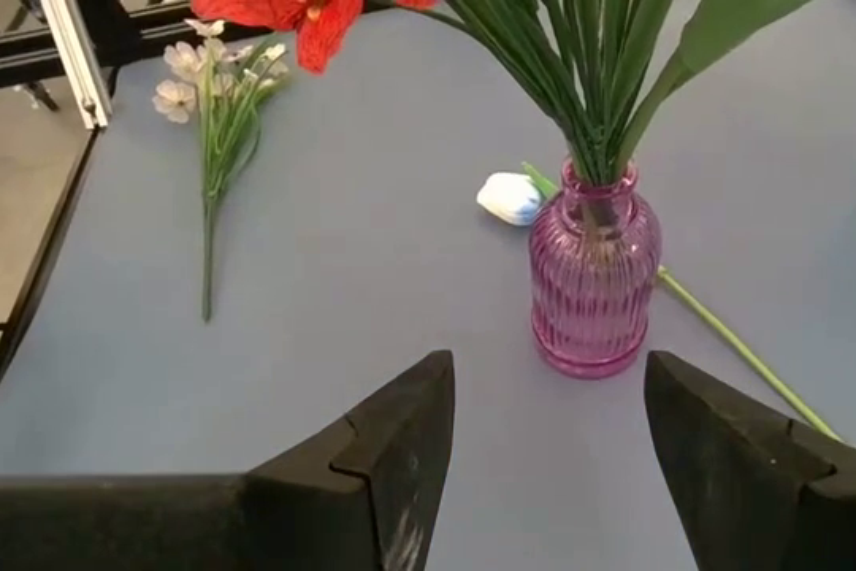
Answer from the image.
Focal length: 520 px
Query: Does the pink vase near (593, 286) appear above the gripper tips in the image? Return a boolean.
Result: True.
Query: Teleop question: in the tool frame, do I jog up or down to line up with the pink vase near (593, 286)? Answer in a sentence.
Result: In the end effector's frame, the vertical direction toward the pink vase near (593, 286) is down.
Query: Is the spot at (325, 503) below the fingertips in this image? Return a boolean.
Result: True.
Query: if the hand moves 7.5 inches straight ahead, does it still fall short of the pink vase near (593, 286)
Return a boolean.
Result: False
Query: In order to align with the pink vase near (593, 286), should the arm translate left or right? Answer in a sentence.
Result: With the gripper as reference, the pink vase near (593, 286) sits to the right.
